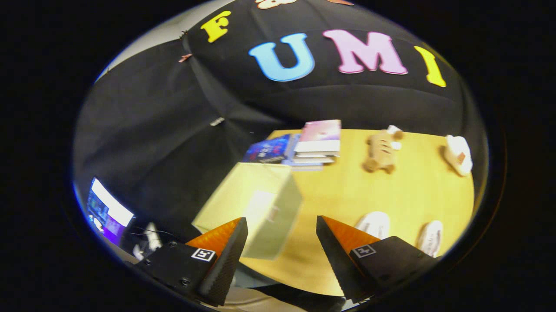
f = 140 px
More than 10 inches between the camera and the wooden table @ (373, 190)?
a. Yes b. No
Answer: a.
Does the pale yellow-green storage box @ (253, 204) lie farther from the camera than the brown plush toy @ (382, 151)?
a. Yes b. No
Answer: a.
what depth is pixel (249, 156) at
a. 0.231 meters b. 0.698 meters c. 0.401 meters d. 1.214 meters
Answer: b.
